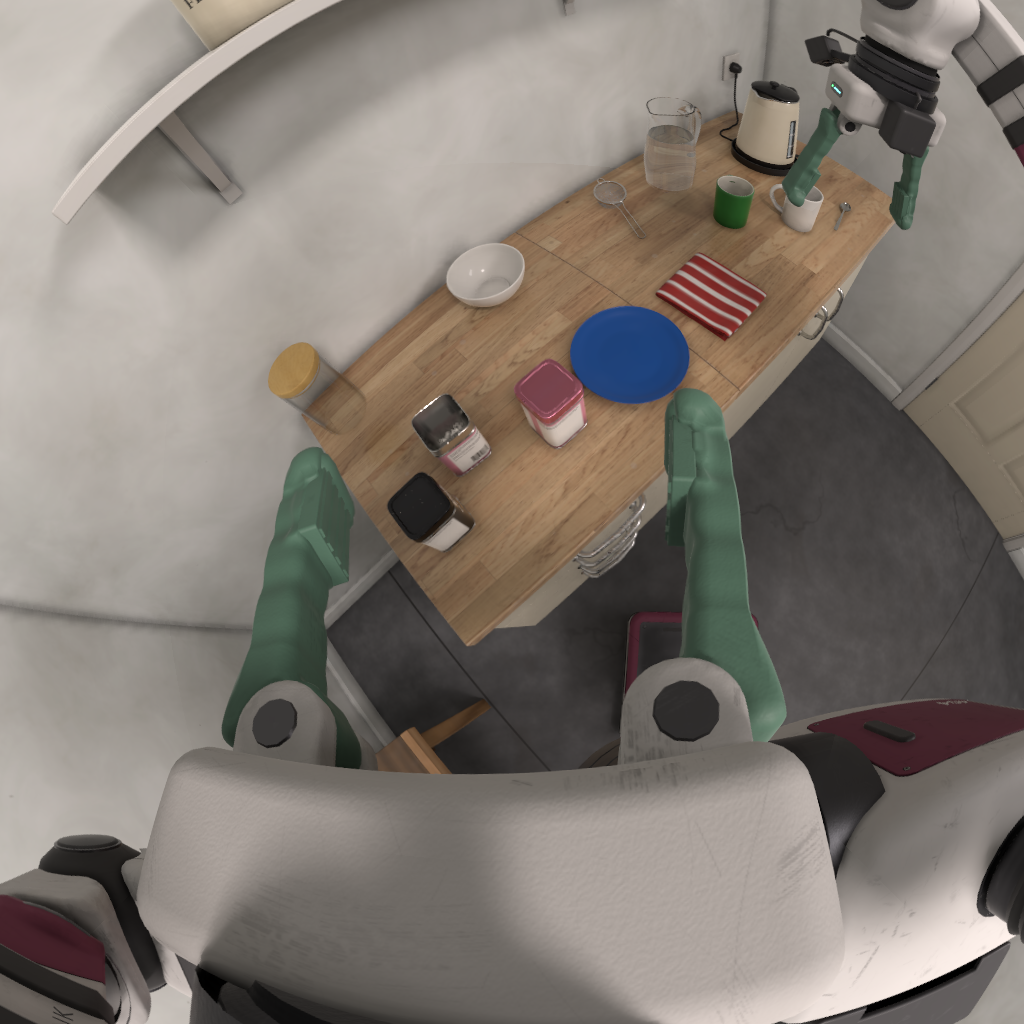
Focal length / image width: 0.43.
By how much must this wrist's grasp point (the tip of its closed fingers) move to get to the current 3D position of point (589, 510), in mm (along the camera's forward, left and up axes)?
(523, -120, -16)

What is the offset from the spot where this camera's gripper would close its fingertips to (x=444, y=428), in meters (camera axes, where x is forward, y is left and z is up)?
(0.572, 0.105, 0.117)

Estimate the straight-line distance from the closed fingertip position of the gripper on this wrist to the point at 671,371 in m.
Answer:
0.633

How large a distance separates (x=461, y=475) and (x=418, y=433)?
4.33 inches

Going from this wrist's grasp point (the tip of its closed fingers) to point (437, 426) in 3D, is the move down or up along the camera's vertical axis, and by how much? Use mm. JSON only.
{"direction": "up", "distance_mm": 117}

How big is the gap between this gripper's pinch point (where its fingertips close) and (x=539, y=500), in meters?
0.546

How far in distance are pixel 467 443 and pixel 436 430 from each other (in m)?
0.085

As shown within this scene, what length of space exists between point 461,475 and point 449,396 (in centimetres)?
13.6

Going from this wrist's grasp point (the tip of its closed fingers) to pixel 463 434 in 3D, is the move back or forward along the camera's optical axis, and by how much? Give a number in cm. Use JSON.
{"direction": "forward", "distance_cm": 48.1}

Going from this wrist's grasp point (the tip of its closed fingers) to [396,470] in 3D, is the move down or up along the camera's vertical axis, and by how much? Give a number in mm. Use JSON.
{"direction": "up", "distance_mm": 54}

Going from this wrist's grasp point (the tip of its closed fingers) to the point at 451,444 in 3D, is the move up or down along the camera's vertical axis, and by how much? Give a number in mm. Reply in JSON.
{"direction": "up", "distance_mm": 77}

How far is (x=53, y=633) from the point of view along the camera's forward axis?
0.569m

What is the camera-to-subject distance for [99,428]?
50.1 cm

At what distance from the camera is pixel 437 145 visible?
56.2 centimetres

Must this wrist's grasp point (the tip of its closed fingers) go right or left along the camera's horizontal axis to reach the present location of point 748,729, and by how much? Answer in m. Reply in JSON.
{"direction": "right", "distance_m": 0.036}

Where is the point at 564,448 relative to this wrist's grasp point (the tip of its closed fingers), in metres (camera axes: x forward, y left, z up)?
(0.555, -0.087, 0.082)

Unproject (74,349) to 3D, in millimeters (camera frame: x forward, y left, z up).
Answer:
(387, 631, 234)

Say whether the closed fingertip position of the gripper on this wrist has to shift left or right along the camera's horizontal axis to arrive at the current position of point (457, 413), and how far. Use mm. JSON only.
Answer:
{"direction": "left", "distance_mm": 82}

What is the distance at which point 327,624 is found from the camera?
1631 mm

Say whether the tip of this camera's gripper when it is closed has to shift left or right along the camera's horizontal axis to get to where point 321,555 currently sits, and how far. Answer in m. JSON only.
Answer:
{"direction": "left", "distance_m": 0.046}
